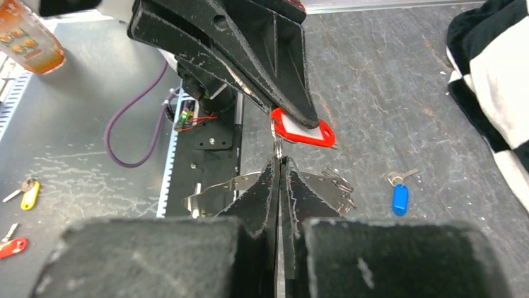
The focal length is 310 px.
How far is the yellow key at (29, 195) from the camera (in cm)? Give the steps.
Real span ≈ 4.9 cm
Edge pixels: (25, 209), (35, 180)
Span in pixels = √((35 - 25)² + (209 - 180)²) = 31 px
Depth = focal length × real span / span in pixels = 310 × 4.9 / 31 = 49.0 cm
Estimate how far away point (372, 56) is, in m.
0.611
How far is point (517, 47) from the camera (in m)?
0.443
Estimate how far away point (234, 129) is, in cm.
54.9
